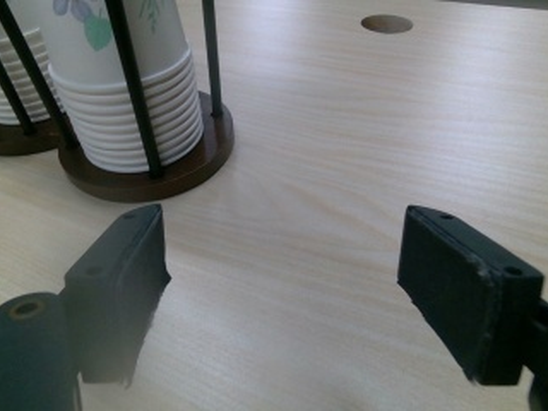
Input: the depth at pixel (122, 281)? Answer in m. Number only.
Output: 0.069
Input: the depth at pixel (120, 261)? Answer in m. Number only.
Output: 0.072
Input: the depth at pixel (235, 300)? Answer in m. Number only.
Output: 0.160
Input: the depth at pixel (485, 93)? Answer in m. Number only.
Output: 0.276
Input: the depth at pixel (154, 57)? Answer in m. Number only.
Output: 0.166
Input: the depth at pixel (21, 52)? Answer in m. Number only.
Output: 0.170
